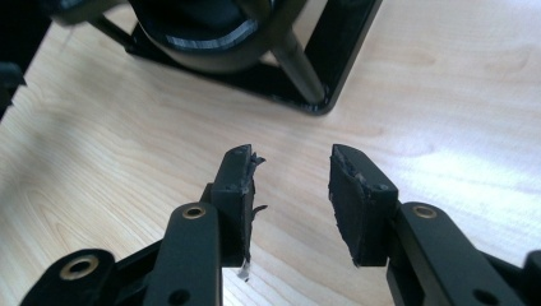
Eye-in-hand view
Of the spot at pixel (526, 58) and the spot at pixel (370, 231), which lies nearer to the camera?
the spot at pixel (370, 231)
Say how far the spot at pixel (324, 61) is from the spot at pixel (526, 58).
around 12.2 cm
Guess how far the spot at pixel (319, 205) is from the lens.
around 19.8 cm
